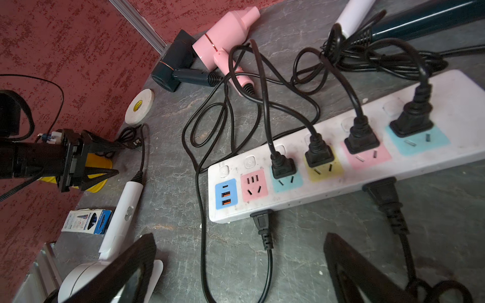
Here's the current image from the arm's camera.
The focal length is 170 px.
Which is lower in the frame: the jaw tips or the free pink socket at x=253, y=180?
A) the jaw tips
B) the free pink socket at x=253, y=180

A)

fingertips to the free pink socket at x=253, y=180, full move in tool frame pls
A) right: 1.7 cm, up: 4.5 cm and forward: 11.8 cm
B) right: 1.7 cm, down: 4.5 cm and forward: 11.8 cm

B)

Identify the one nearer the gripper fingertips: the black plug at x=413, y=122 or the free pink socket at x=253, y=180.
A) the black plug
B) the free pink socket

B)

